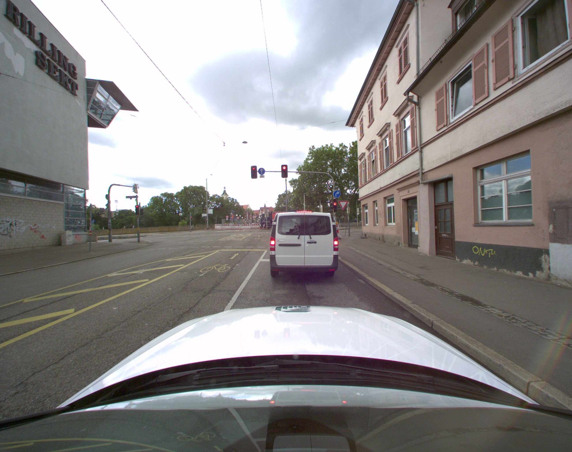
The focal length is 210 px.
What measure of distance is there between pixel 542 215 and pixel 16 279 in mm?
14503

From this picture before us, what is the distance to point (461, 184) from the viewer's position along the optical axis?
7250 millimetres

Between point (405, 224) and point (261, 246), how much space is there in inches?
329

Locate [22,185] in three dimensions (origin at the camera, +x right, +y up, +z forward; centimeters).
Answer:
(-1719, 250, 1375)

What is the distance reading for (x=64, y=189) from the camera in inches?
672

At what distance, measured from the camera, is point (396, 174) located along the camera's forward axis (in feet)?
39.2

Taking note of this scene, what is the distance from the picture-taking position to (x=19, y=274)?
24.9 ft

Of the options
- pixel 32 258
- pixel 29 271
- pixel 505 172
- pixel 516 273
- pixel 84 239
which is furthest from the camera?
pixel 84 239

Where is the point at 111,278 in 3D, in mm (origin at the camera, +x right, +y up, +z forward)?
(-5199, -1545, 6236)

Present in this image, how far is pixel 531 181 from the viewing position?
17.0 feet

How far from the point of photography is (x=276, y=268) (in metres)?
5.55

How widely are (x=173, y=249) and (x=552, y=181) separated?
15.5 m

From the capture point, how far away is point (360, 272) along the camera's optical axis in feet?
20.6

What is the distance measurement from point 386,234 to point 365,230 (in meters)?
4.44

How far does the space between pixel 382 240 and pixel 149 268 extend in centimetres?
1303

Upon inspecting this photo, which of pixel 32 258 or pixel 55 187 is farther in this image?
pixel 55 187

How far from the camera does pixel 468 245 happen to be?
7068 millimetres

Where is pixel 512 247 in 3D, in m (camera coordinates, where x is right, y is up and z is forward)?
(5.91, -0.60, 5.68)

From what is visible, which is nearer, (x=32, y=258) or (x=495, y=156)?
(x=495, y=156)

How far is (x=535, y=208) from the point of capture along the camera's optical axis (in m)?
5.13

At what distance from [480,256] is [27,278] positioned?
46.5 feet

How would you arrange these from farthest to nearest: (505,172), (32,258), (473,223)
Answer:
1. (32,258)
2. (473,223)
3. (505,172)
